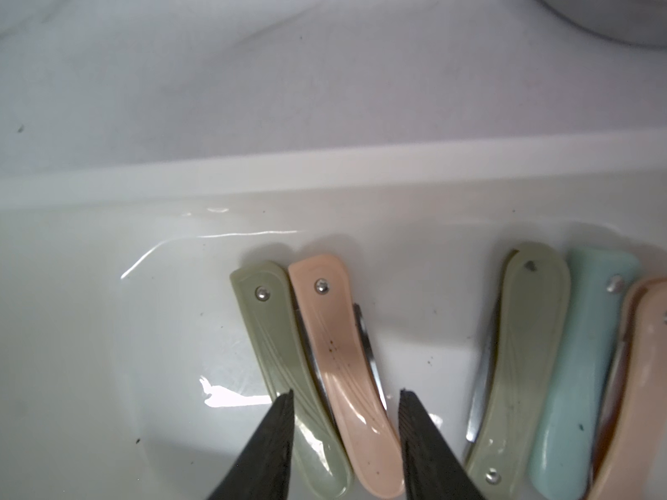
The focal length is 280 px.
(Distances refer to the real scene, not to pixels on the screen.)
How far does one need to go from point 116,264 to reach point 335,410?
0.108 meters

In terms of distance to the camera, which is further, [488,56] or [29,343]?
[29,343]

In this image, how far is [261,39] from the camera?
0.344 ft

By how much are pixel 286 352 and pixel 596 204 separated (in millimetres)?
130

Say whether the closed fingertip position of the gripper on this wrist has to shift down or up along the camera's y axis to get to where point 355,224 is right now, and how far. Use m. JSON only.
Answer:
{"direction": "up", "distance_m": 0.060}

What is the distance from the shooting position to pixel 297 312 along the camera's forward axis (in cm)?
11.0

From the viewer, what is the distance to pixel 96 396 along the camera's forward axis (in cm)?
13.4

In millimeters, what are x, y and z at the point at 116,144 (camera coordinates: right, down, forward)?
(-86, -39, 116)

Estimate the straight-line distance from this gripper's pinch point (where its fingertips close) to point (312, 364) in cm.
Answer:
2.4

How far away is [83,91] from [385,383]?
0.164 meters

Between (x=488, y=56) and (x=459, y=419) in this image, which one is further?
(x=459, y=419)

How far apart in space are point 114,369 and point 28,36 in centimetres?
13.0

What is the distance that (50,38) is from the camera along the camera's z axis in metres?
0.113

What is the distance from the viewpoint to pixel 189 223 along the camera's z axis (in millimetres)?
117

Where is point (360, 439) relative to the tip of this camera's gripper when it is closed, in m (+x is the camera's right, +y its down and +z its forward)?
(0.006, 0.022, 0.020)

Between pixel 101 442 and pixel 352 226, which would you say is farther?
pixel 101 442

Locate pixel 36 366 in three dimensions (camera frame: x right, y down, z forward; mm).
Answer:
(-136, 50, 135)

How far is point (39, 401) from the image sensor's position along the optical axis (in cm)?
13.8

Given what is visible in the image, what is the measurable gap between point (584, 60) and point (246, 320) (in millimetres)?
152

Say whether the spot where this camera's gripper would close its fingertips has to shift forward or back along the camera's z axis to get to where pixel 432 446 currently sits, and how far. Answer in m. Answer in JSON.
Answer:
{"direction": "back", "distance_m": 0.027}

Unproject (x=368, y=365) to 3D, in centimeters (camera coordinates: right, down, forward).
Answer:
(1.4, 4.3, 11.2)

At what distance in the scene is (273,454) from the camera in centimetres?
7.1

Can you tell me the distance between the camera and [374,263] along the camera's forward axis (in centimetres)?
11.2

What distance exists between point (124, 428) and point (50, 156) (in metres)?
0.116

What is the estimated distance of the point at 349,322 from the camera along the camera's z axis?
10.8cm
